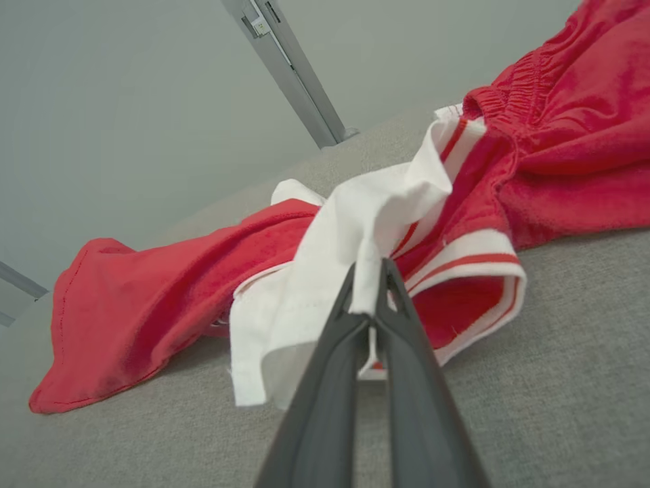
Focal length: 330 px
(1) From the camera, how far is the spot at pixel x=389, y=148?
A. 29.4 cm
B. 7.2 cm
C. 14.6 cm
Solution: A
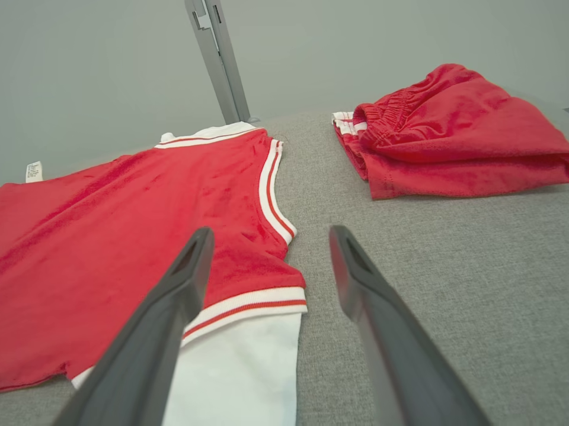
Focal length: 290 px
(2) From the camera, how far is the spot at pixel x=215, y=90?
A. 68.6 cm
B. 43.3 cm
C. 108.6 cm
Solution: A
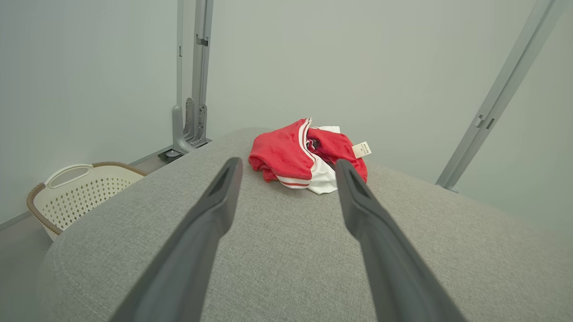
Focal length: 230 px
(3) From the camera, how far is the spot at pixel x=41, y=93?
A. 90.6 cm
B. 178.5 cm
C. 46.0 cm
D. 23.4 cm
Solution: C
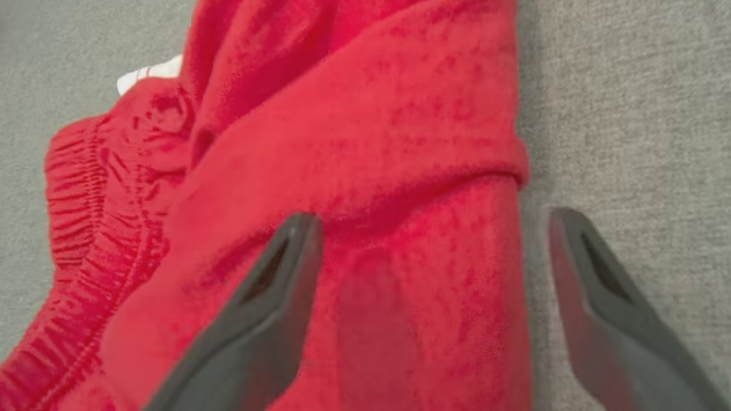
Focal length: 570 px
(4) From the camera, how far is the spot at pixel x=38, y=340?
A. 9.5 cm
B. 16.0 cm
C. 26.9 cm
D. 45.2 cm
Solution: B
